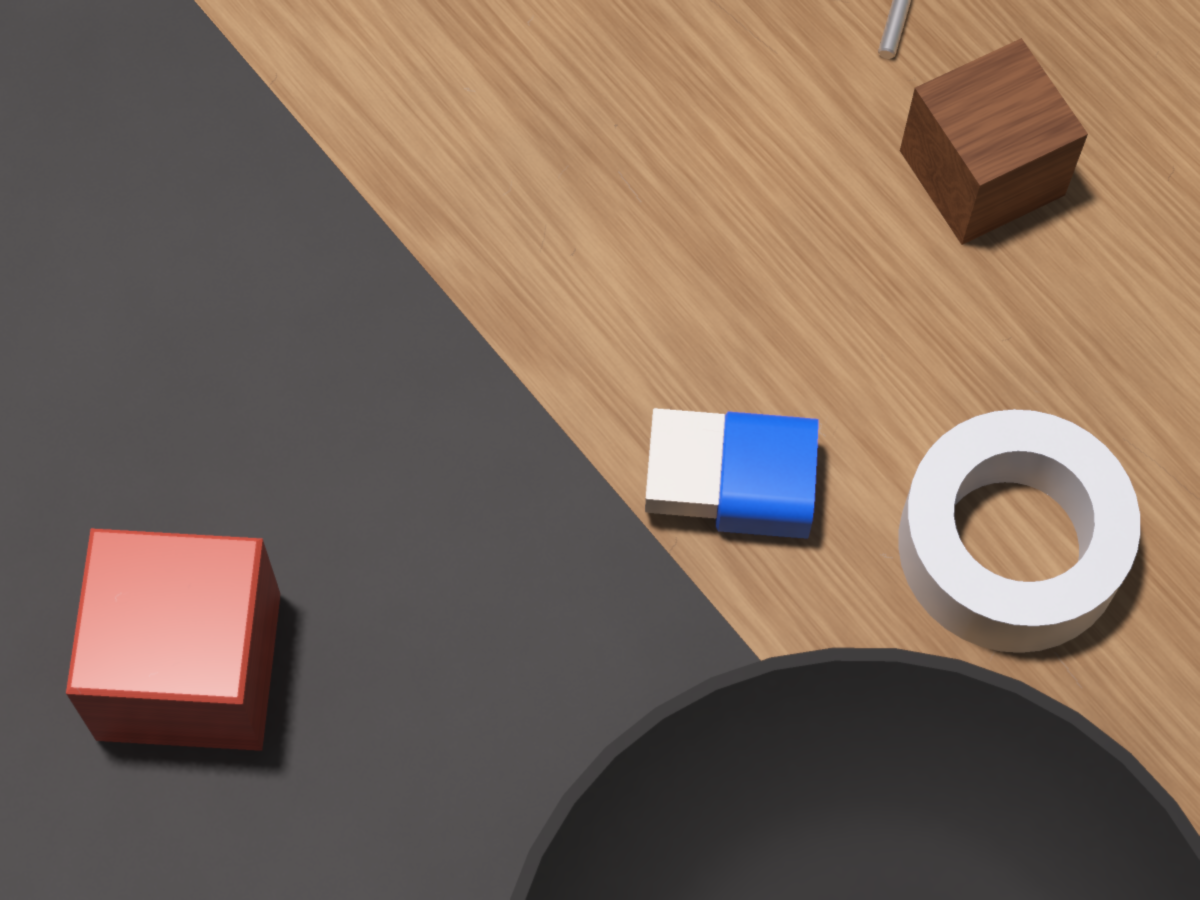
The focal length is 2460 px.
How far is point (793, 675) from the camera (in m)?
0.533
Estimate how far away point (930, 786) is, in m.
0.541
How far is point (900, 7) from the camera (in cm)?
62.7
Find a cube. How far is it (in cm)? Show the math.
Position in the image: (992, 141)
Edges: (916, 176), (1067, 104)
Size in pixels = √((1067 - 916)² + (176 - 104)²) = 167 px
Real size ≈ 4.2 cm
Depth = focal length · real size / size in pixels = 2460 · 4.2 / 167 = 61.9 cm
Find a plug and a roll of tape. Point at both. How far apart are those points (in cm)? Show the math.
Plug: at (734, 470), depth ≈ 56.3 cm
Roll of tape: at (1047, 469), depth ≈ 56.9 cm
Gap in the image plane ≈ 7.3 cm
Depth gap = 56.9 - 56.3 = 0.6 cm
Distance = √(gap in the image plane² + depth gap²) = √(7.3² + 0.6²) = 7.3 cm
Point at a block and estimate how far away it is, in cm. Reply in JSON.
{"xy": [175, 639], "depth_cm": 52.4}
